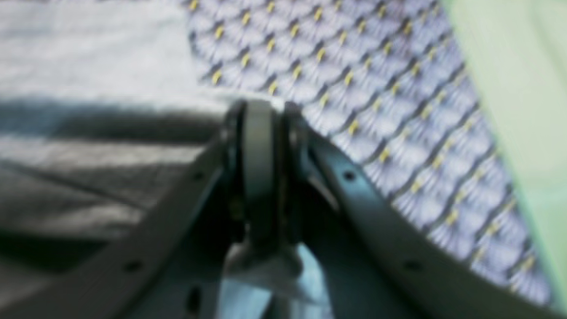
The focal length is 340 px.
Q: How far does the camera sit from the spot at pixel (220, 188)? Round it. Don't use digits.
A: Nine centimetres.
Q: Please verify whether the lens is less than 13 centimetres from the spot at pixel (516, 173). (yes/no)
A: No.
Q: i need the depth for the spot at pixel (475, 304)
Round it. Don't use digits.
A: Five centimetres.
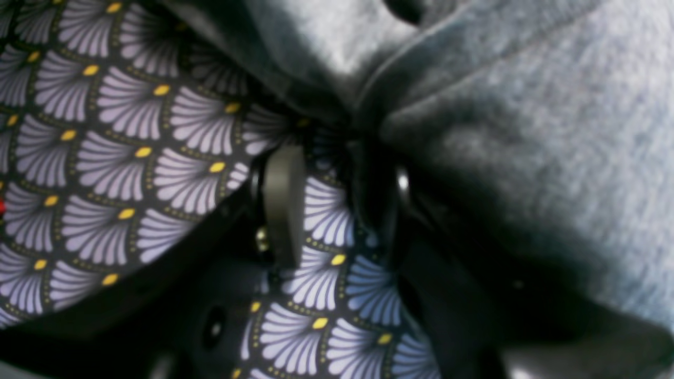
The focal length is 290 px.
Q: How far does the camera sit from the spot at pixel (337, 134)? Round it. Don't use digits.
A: Twelve centimetres.
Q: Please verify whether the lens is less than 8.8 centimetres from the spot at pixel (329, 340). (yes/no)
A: No.
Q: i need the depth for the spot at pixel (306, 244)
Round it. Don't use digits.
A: Twelve centimetres.
